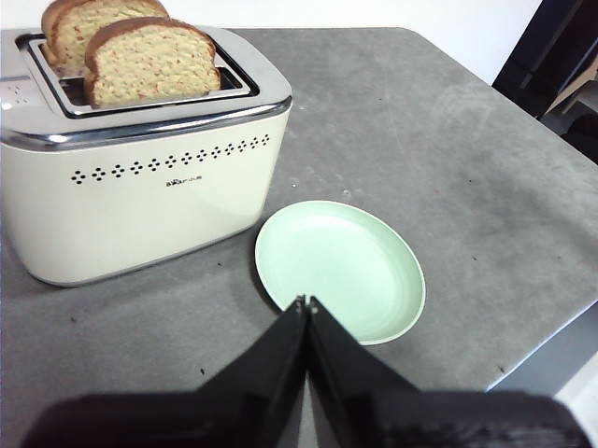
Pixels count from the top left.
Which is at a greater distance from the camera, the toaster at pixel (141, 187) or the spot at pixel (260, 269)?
the spot at pixel (260, 269)
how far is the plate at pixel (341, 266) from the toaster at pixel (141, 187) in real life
255 millimetres
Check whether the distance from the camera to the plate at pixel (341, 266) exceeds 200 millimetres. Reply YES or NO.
YES
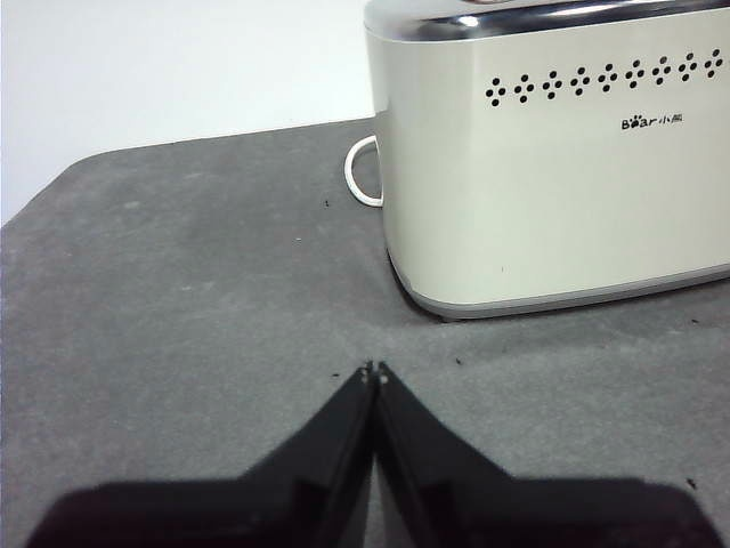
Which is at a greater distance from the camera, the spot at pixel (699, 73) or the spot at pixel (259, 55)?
the spot at pixel (259, 55)
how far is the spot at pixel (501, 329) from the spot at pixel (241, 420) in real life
167 millimetres
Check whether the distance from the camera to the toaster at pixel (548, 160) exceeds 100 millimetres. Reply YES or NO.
YES
